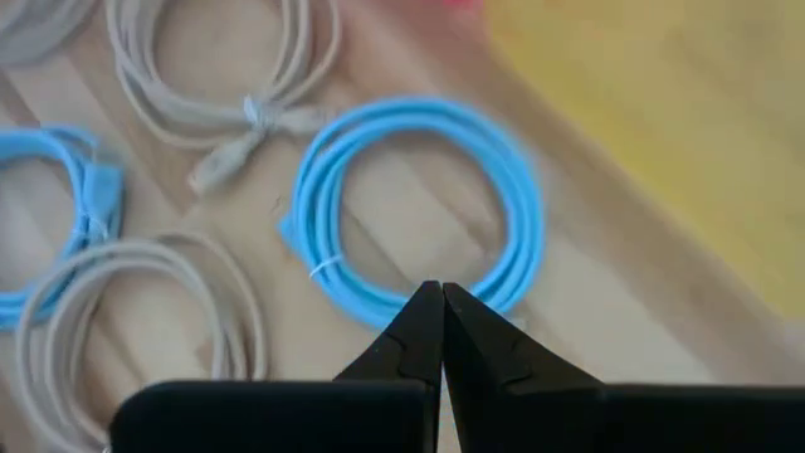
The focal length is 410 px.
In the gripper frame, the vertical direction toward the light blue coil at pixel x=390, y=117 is up.
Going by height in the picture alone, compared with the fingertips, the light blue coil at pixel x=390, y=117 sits higher.
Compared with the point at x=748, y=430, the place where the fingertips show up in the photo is higher.
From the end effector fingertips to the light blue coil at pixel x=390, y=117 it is 6.1 inches.
